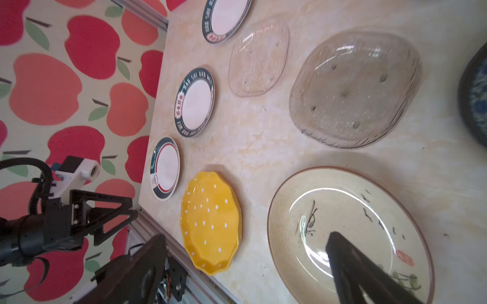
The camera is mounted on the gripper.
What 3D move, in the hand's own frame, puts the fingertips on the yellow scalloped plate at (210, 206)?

Left by 7.7 centimeters, down by 20.1 centimeters, forward by 22.5 centimeters

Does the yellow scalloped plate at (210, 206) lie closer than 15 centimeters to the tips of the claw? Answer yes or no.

No

